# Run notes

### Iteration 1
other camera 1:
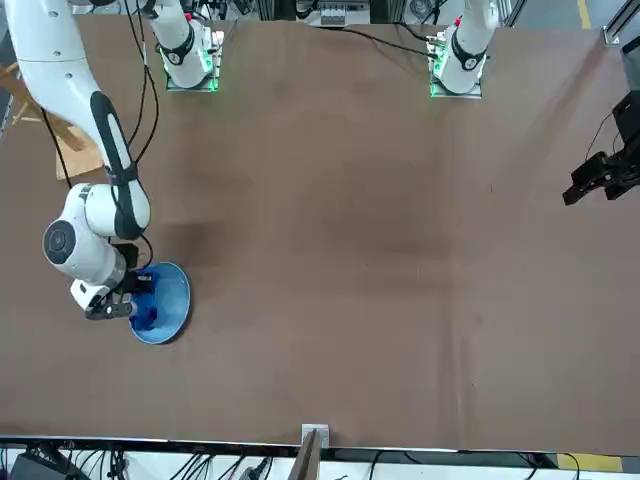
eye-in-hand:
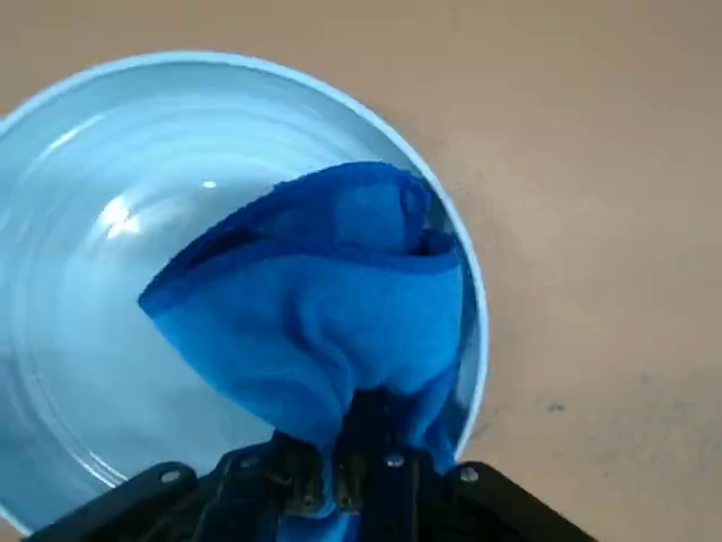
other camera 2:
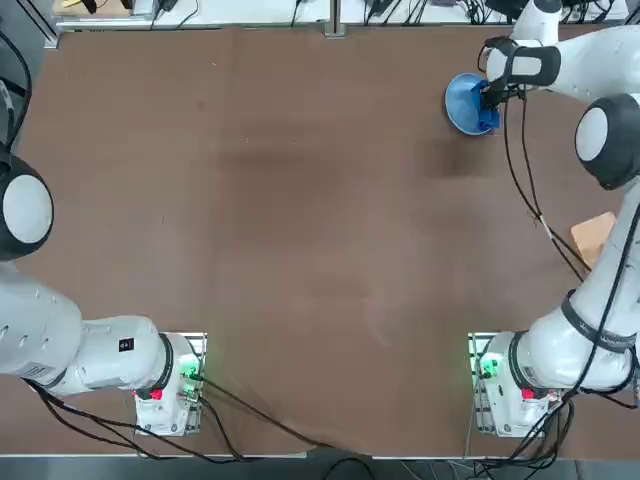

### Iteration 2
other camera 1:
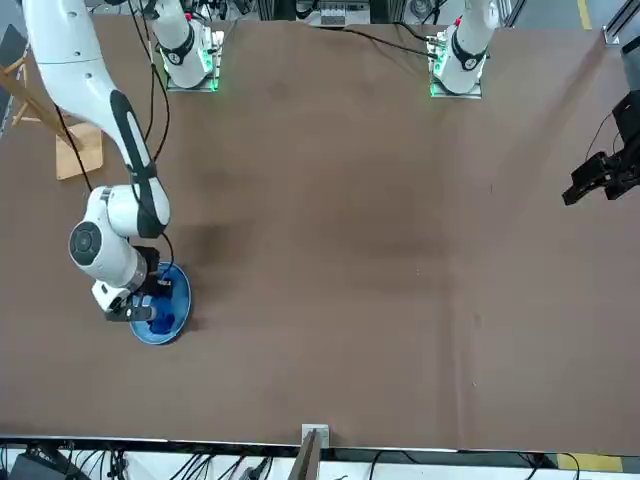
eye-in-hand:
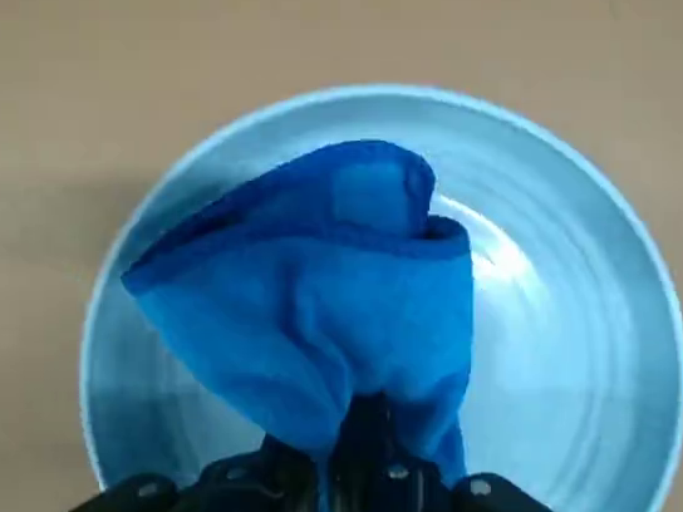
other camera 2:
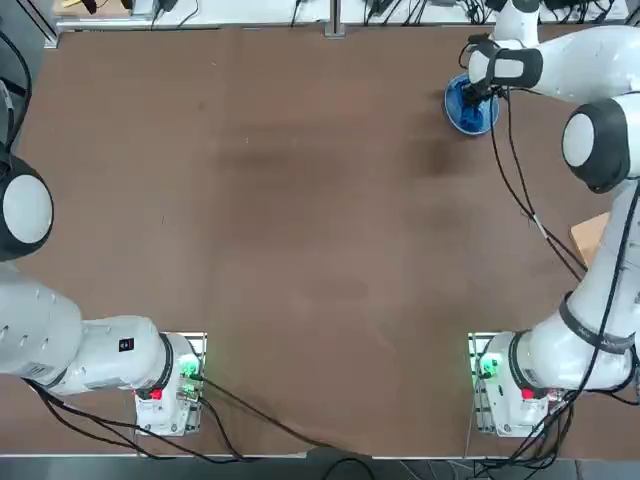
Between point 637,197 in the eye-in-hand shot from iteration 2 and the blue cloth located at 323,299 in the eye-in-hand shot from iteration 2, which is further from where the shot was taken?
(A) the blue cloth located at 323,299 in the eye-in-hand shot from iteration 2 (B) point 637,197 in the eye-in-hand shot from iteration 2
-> B
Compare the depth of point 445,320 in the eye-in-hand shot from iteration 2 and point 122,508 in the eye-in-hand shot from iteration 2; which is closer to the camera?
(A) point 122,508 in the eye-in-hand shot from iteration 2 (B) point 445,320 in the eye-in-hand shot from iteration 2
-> A
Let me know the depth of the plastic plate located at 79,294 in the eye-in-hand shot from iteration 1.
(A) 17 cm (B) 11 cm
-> A
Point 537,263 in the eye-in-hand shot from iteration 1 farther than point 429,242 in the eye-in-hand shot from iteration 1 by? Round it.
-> 2 cm
